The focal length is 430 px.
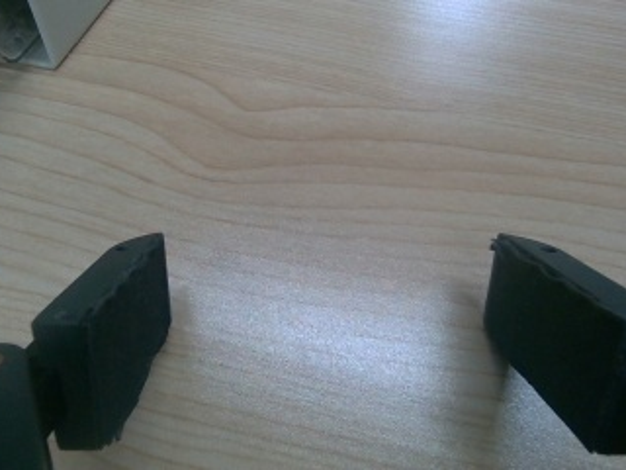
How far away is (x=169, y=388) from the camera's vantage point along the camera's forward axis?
0.098 metres

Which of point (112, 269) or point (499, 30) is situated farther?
point (499, 30)

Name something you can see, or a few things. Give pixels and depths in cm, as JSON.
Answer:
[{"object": "box", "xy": [38, 30], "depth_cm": 13.8}]

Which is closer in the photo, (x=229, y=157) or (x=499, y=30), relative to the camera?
(x=229, y=157)

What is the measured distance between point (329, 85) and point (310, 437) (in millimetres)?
109

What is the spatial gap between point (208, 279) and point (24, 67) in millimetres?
107

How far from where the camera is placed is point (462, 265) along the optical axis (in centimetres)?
11.8

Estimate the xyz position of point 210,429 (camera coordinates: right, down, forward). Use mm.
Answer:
(-23, 44, 95)

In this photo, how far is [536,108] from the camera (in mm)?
145

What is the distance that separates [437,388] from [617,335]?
47 millimetres

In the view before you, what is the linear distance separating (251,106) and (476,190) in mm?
76

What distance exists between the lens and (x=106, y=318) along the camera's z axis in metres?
0.065

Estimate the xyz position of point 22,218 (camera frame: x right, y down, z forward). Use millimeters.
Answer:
(-83, -5, 116)

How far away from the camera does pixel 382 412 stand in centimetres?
9.9

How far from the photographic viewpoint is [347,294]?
112 mm

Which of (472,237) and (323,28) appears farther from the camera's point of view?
(323,28)

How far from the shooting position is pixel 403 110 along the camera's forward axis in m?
0.142

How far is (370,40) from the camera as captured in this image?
0.514ft
